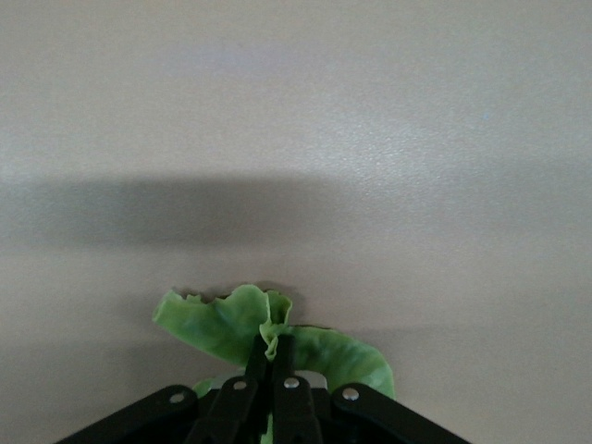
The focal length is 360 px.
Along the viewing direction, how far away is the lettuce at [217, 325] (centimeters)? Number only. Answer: 14.8
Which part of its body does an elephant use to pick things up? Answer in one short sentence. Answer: An elephant uses its trunk to pick things up.
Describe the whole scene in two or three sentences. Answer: A black gripper reaches in from the bottom of the view and its jaws are closed around a ruffled, leafy green item that looks like lettuce. Behind it is a plain, greyish-beige surface with soft shadows and a faint shine. Nothing else is on the visible part of the surface.
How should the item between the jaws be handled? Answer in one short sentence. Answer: Hold it with a light grip so the thin leaf doesn't tear or get crushed.
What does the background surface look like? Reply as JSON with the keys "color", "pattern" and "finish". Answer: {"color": "greyish beige", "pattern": "plain", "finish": "slightly shiny"}
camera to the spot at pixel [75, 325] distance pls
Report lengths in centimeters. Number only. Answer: 14.7
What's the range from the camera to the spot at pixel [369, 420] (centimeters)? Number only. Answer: 9.8
